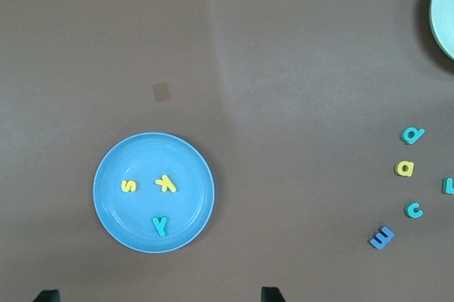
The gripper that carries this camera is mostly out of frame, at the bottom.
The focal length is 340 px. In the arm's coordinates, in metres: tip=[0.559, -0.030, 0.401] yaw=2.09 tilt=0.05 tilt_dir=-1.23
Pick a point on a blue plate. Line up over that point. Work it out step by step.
Blue plate: pixel (152, 219)
Where the gripper would land: (189, 185)
Offset right in the picture: about -0.062 m
Offset up in the picture: about -0.057 m
Picture right, in the arm's axes = (cos(yaw), sin(yaw)) = (cos(2.09), sin(2.09)) = (-0.496, 0.868)
Picture up, in the arm's axes = (-sin(yaw), cos(yaw)) = (-0.868, -0.496)
Move = offset right * picture right + offset up * picture up = -0.062 * (-0.496, 0.868) + (-0.057) * (-0.868, -0.496) = (0.080, -0.026) m
New position = tip + move = (0.559, -0.030) + (0.080, -0.026) = (0.639, -0.056) m
Length of the move = sqrt(0.080^2 + (-0.026)^2) = 0.084 m
Lined up to begin with (within 0.02 m)? 0.084 >= 0.02, so no
